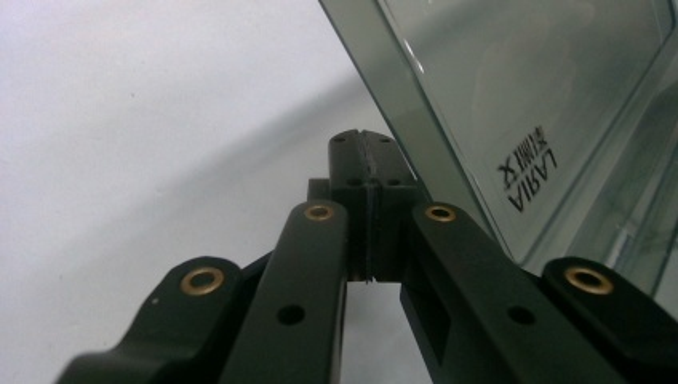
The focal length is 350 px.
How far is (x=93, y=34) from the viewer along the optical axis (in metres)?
0.138

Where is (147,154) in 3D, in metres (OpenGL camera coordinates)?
(-0.066, 0.013, -0.120)

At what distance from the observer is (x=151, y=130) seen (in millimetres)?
124

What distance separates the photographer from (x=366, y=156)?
10.3 cm

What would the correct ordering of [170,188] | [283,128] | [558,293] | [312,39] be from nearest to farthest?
[558,293]
[170,188]
[283,128]
[312,39]

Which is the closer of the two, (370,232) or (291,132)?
(370,232)

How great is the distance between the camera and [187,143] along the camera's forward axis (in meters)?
0.125

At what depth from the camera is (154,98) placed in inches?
5.13

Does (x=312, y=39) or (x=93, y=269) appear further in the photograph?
(x=312, y=39)

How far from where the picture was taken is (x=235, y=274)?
67mm

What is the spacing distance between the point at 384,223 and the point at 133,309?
0.245ft

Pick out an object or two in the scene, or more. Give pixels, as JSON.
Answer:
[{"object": "small printed label", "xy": [528, 172]}]

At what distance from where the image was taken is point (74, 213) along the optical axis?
106 millimetres

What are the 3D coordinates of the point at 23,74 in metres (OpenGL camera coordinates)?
(-0.113, 0.042, -0.123)

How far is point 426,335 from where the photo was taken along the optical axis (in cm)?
7.9

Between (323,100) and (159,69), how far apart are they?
0.218 feet

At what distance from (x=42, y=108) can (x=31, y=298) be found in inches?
2.60

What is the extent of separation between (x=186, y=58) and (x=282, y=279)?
0.389 ft
